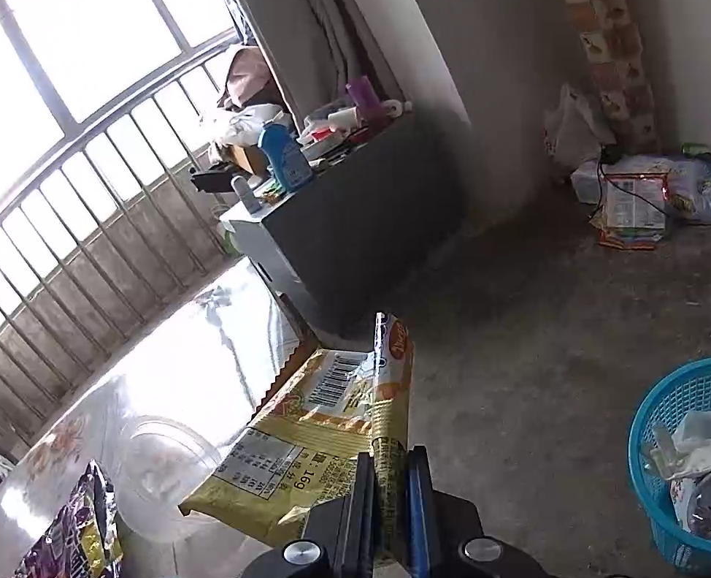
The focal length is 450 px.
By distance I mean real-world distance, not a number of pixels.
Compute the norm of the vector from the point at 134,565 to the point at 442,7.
Approximately 135.4 centimeters.

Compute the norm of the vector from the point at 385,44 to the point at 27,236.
Approximately 199.3 centimeters.

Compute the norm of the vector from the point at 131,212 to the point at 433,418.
Approximately 202.8 centimeters.

